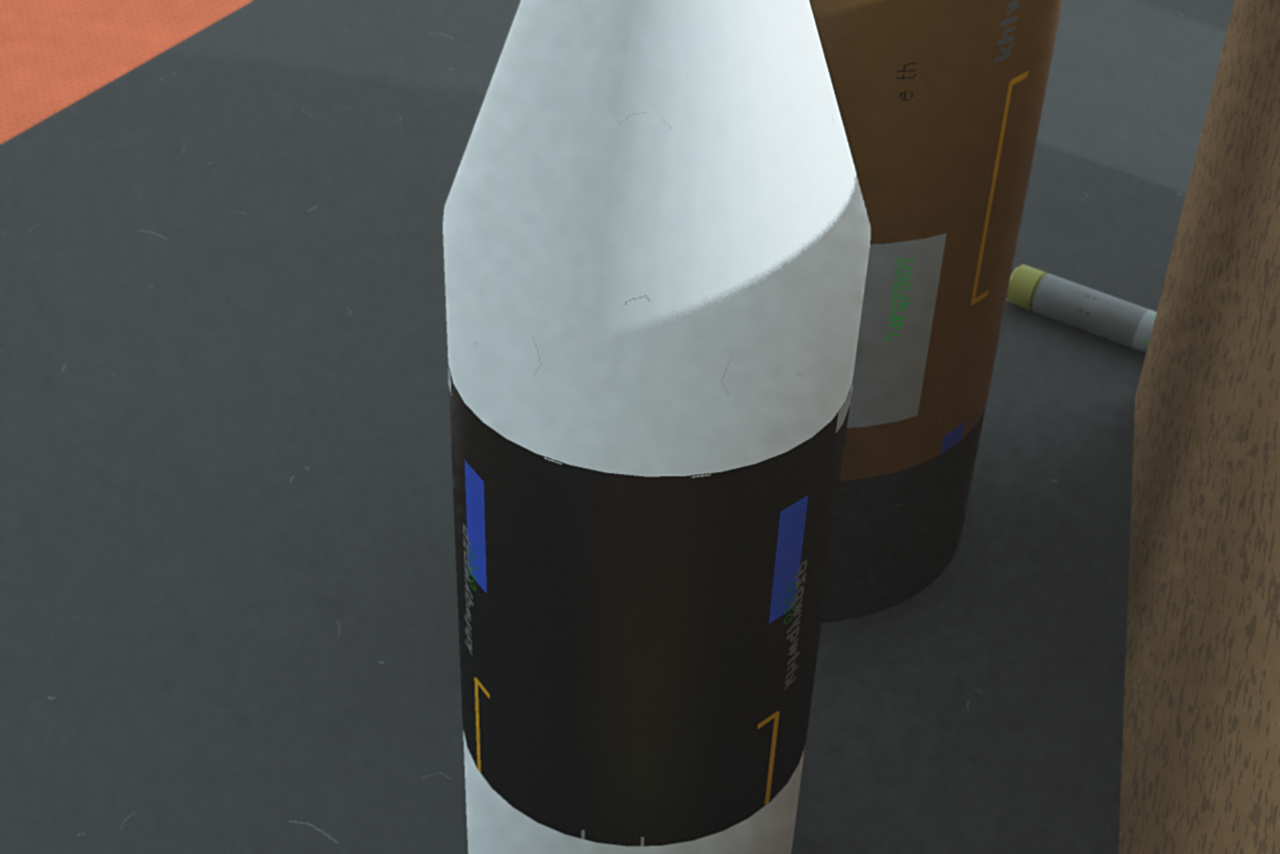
Which is the more distant of the surface at (781, 646) and the surface at (448, 590)? That's the surface at (448, 590).
Give the 3D distance separating the surface at (781, 646) and the surface at (509, 207). Answer in inches. Roughly is fine. 3 in or so.
How much distance separates the camera from the surface at (630, 675)? Answer in inches. Roughly is fine. About 10 in from the camera.
Estimate how far the surface at (390, 555) lies from the surface at (725, 420) in the physical scene. Answer in inches. Roughly is fine. Best guess: 7 in.
